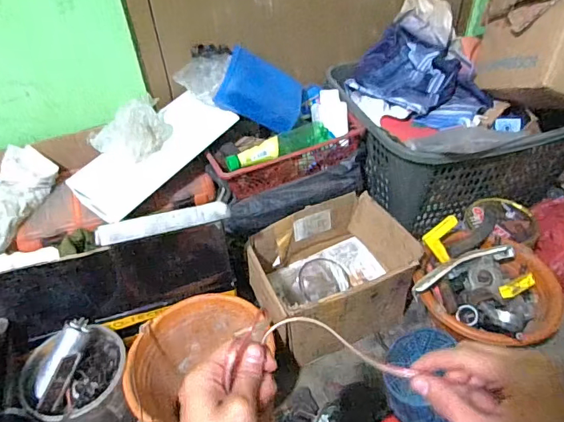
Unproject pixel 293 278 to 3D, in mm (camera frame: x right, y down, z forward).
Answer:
(26, 148, 980)

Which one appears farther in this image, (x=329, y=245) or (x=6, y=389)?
(x=329, y=245)

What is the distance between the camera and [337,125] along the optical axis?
0.987 meters

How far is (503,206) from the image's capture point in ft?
3.239

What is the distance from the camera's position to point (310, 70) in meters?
1.104

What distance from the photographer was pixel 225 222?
92.6 centimetres

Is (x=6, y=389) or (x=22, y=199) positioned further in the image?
(x=22, y=199)

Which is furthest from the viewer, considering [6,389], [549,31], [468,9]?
[468,9]

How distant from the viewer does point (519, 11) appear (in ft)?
3.059

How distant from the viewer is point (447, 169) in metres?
0.900

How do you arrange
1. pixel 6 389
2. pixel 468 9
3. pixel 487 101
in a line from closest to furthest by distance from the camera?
pixel 6 389 → pixel 487 101 → pixel 468 9

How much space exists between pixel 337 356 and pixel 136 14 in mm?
806

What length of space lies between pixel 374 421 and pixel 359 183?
0.471m

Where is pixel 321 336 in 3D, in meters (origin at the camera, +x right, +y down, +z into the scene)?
(0.076, 0.241, 0.847)

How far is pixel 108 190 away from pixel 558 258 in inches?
36.87

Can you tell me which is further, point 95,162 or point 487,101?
point 487,101

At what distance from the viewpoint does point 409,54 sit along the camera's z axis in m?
1.093

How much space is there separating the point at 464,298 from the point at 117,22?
85.9cm

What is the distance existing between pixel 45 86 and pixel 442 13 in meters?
0.891

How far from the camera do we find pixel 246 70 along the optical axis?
0.886 m

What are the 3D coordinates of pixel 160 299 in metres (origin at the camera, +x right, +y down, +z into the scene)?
(-0.232, 0.169, 0.844)

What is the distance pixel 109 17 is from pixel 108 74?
4.31 inches

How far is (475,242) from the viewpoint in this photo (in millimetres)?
852
